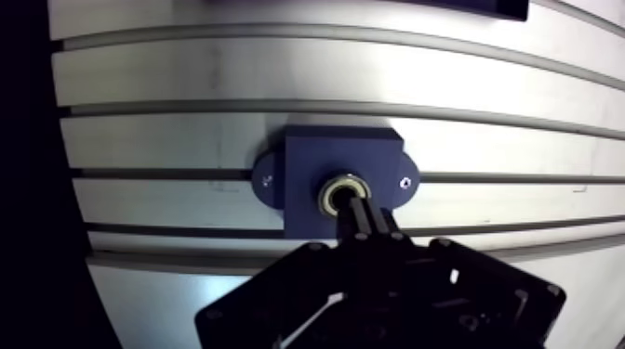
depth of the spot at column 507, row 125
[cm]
about 24.2 centimeters
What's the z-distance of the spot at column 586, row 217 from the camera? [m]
about 0.287 meters
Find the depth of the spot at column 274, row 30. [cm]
about 21.3 centimeters
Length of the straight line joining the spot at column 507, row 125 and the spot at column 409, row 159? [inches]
about 3.5 inches
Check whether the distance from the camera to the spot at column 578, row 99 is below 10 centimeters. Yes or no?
no
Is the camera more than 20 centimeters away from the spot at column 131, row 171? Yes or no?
yes
